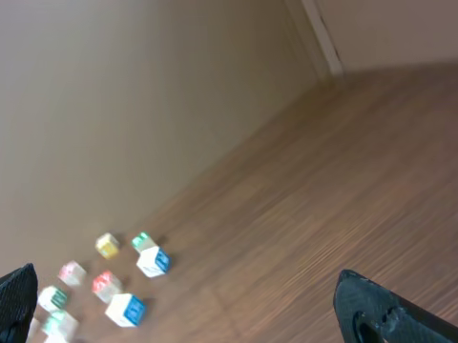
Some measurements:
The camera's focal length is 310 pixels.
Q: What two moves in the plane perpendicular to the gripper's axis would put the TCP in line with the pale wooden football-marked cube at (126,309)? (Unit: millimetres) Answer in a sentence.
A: In the gripper frame, pointing the fingers straight at the pale wooden football-marked cube at (126,309) calls for a shift of 78mm to the left and 255mm down.
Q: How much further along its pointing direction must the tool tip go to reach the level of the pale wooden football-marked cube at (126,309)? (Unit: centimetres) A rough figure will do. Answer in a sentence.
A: Counting only the direction the gripper points, the pale wooden football-marked cube at (126,309) is ahead of the jaw tips by 21cm.
